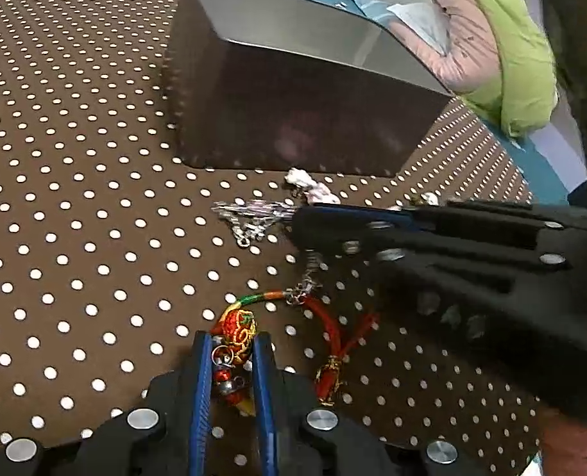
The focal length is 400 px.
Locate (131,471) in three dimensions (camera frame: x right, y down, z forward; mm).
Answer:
(-29, 44, 60)

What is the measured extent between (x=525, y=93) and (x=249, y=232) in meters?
1.453

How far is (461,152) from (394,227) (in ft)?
0.775

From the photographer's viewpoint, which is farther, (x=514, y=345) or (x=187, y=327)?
(x=187, y=327)

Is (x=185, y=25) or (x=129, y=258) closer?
(x=129, y=258)

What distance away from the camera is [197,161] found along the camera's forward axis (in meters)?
0.183

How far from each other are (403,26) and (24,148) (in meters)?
1.600

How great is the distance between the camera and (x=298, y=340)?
152mm

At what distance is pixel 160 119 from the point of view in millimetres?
199

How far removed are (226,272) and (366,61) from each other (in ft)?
0.655

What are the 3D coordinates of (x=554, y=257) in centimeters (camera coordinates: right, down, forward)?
(7.8, 0.5, 9.8)

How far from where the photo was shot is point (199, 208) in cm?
17.2

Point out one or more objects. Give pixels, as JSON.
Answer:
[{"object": "red cord", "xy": [333, 329]}]

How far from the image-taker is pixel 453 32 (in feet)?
4.092

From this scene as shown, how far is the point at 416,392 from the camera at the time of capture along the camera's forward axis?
0.159m

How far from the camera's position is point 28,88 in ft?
0.576

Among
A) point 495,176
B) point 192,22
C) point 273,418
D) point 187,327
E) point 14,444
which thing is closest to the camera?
point 14,444

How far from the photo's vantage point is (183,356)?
12.9cm
